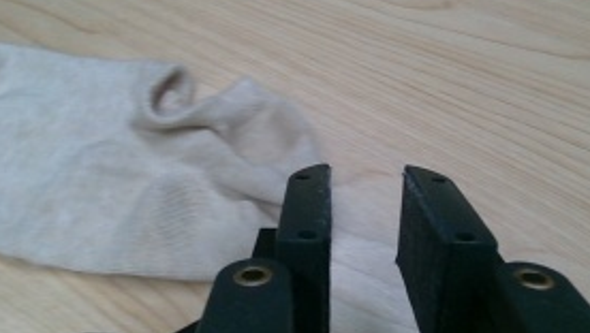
[request] In this image, is pixel (120, 182) over 8 cm away from the camera?
[reply] Yes.
[request] Is pixel (511, 173) set back farther from the camera than pixel (20, 56)?
[reply] No.
[request] depth check: pixel (469, 306) vs pixel (398, 331), which is farther
Tell me briefly.
[reply] I think pixel (398, 331).
[request] How far apart, point to point, are pixel (120, 182) and pixel (511, 173)? I need it in cm. Roughly is fine. Tell me briefly.
[reply] My estimate is 13 cm.
[request] how far is pixel (20, 56) from pixel (289, 124) in real life
I need it in cm. Roughly is fine. Tell me briefly.
[reply] It's about 11 cm.
[request] Checking: how far is pixel (163, 26) from pixel (469, 306)? I need it in cm. Roughly is fine. Tell me briefly.
[reply] approx 17 cm
[request] Pixel (163, 26) vs pixel (289, 124): is the first one nearer the camera?
[reply] No.
